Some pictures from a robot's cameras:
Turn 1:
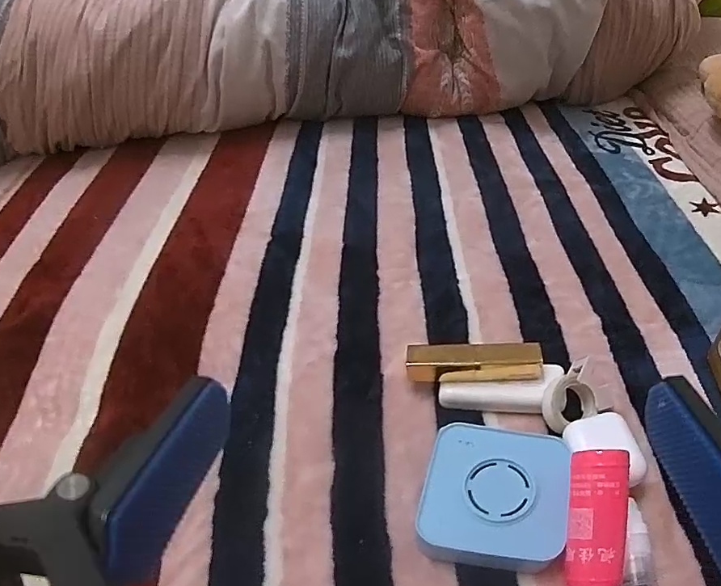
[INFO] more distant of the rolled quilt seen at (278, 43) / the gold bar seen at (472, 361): rolled quilt
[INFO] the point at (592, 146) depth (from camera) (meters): 0.57
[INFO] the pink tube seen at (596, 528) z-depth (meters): 0.20
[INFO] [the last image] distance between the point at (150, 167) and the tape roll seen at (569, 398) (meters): 0.53
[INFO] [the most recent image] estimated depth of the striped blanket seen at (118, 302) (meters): 0.40
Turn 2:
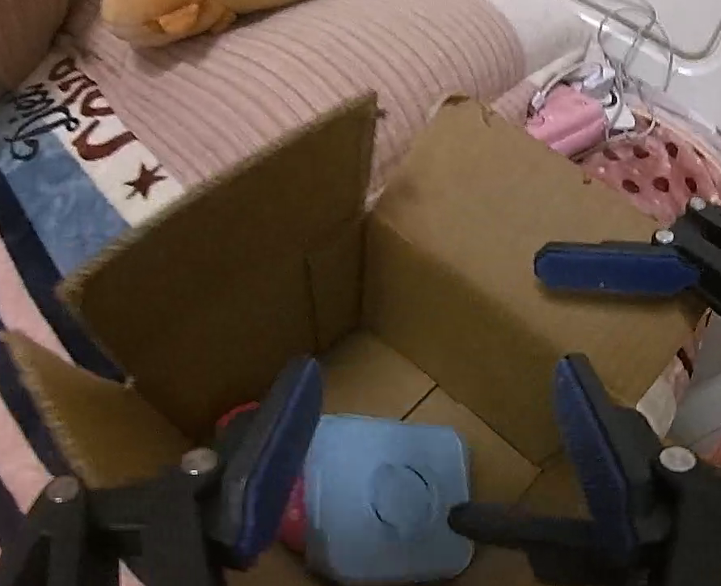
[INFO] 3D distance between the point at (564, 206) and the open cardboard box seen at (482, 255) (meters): 0.04
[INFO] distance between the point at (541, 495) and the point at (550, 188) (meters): 0.16
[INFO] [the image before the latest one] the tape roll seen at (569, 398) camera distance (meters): 0.31
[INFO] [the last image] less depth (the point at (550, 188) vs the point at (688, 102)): point at (550, 188)
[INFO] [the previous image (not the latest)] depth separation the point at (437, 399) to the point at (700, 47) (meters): 0.26
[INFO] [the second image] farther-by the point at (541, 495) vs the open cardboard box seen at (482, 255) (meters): 0.03
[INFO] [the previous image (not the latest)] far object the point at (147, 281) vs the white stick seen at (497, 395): point at (147, 281)
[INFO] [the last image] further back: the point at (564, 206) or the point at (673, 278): point at (564, 206)
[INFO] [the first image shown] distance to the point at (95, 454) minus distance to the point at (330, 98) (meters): -0.30
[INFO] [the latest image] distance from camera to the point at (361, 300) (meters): 0.29
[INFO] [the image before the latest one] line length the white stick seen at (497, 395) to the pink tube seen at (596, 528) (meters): 0.12
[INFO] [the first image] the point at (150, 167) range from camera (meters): 0.56
